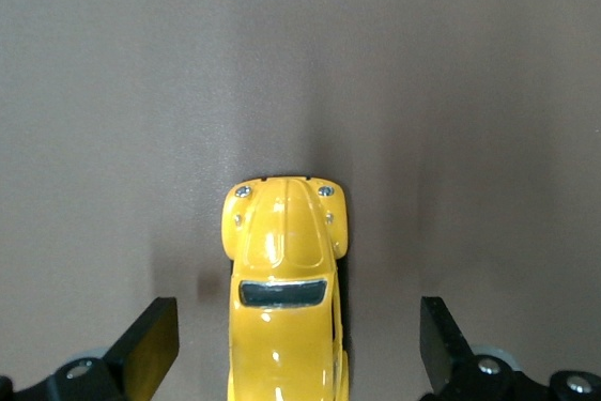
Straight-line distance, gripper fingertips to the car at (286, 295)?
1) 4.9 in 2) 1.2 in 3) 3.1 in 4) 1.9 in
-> 2
